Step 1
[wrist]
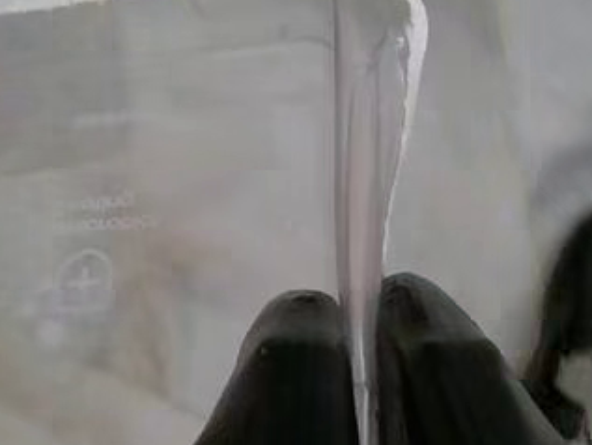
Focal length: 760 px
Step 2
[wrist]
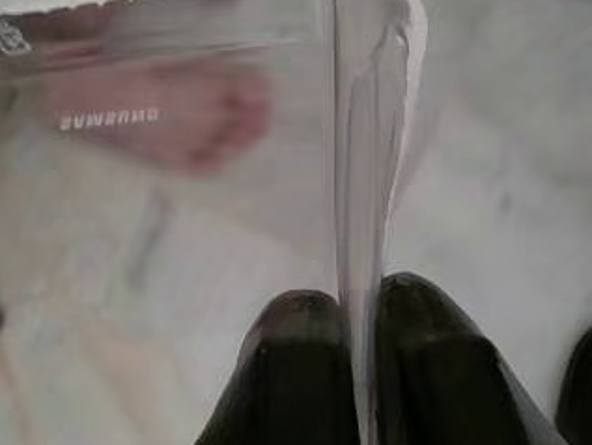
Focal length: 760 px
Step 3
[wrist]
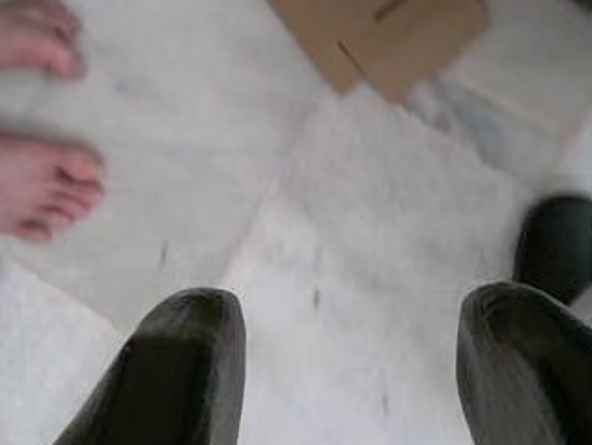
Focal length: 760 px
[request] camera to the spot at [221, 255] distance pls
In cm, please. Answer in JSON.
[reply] {"value_cm": 65.5}
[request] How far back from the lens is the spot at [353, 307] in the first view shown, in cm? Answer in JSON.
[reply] {"value_cm": 9.5}
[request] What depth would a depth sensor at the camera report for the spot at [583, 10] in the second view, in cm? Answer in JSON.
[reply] {"value_cm": 63.0}
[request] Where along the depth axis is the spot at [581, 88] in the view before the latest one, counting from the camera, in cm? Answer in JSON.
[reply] {"value_cm": 62.8}
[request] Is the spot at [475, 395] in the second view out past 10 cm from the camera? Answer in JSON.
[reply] {"value": false}
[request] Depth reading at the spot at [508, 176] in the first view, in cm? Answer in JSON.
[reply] {"value_cm": 63.0}
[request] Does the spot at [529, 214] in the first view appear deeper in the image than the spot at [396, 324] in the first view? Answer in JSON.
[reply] {"value": true}
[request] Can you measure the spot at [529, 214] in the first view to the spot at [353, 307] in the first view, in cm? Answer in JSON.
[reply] {"value_cm": 56.2}
